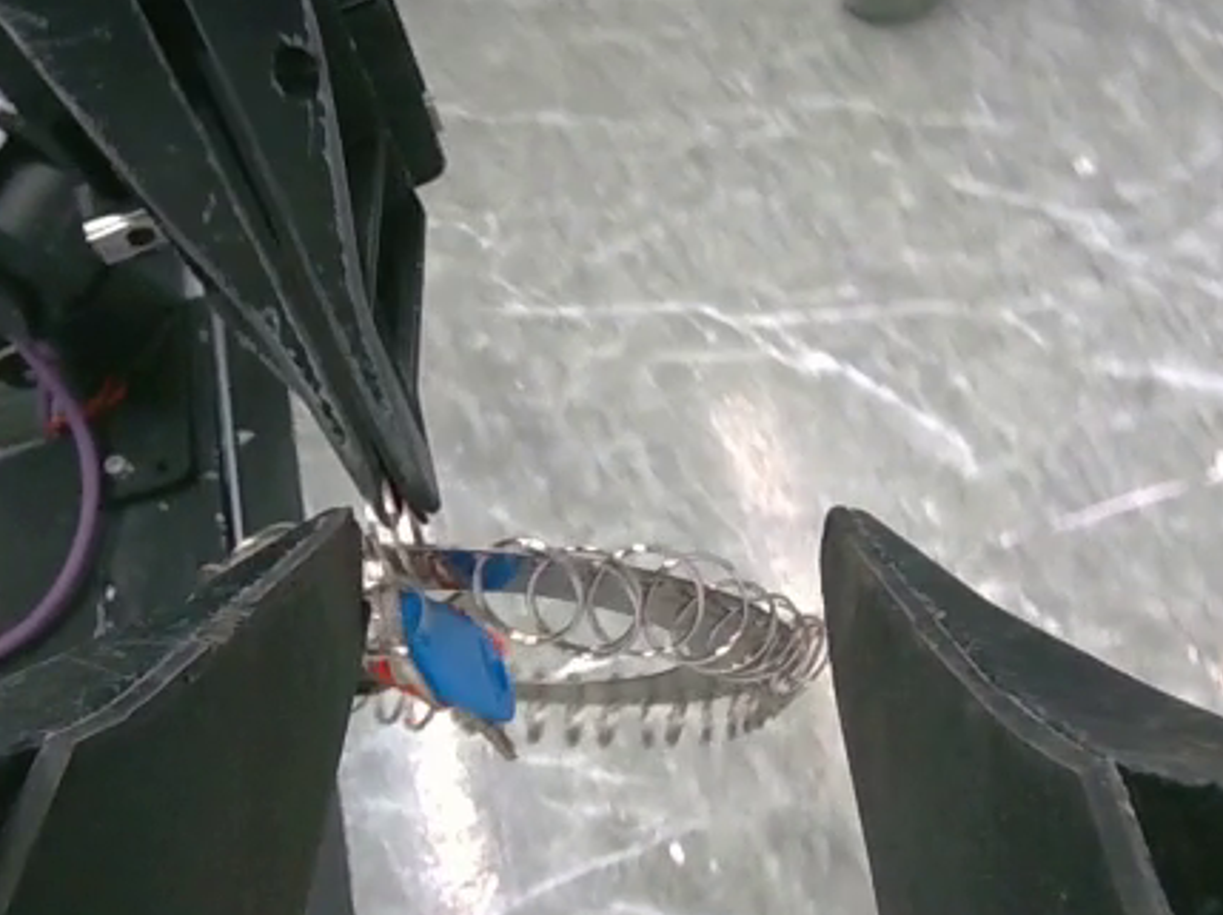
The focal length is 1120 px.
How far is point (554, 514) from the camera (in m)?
0.530
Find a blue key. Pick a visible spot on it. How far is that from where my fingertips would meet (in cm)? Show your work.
Where the fingertips would meet: at (588, 532), depth ≈ 14.9 cm
Blue key: at (451, 648), depth ≈ 21.3 cm
Forward = object depth - fingertip depth = 21.3 - 14.9 = 6.4 cm
Right of the fingertips ≈ -2.8 cm
Down from the fingertips ≈ 3.0 cm
Straight-line distance = √(forward² + right² + down²) = √(6.4² + (-2.8)² + 3.0²) = 7.6 cm
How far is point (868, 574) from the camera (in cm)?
12.3
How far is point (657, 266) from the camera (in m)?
0.591
